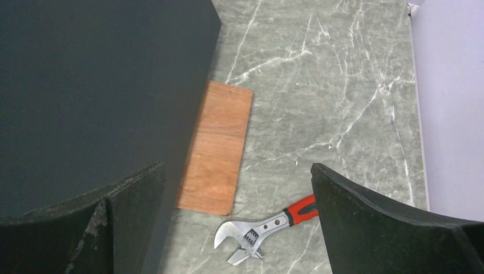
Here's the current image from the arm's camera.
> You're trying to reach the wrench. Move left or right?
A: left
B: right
B
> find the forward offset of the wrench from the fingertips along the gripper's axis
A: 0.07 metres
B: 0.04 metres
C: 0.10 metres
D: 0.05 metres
D
